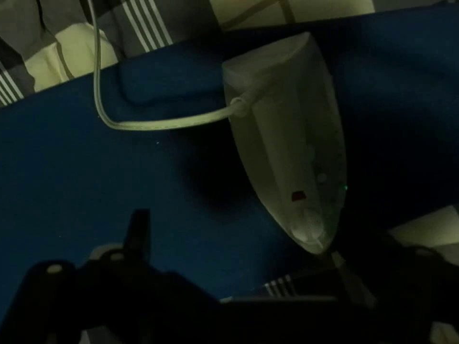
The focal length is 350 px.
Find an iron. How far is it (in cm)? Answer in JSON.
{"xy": [288, 139], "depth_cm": 28.3}
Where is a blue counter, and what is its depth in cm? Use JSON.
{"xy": [15, 200], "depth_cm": 52.0}
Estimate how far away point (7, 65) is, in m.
0.49
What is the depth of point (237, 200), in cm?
44.2
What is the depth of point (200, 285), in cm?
49.5
